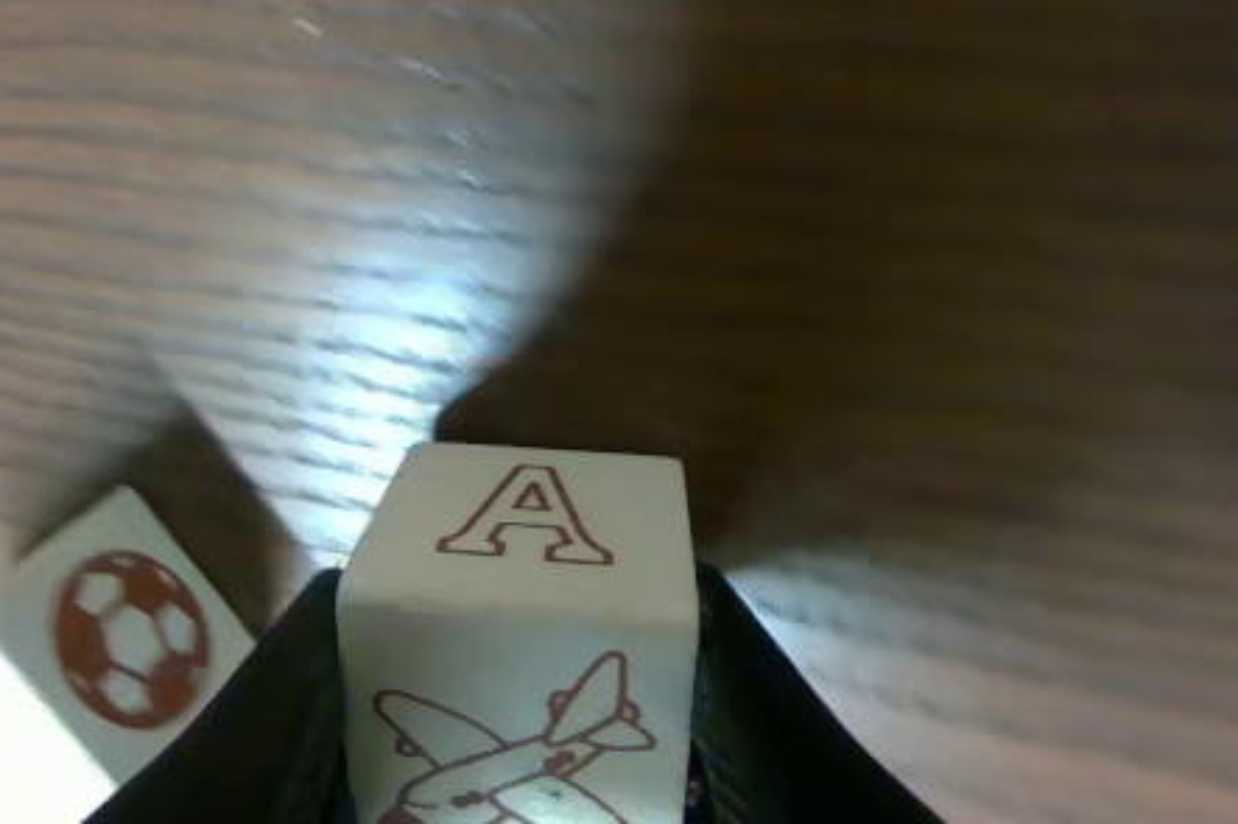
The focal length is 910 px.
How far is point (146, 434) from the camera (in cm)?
11.7
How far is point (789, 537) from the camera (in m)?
0.100
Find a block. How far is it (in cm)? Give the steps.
Pixel: (521, 587)
Opposite edges: (339, 634), (694, 634)
Span in pixels = 694 - 339 = 355 px
Physical span ≈ 3.0 cm
Distance = focal length × physical span / span in pixels = 910 × 3.0 / 355 = 7.7 cm
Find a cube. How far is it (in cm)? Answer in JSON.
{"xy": [37, 696], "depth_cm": 9.4}
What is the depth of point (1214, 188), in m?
0.080
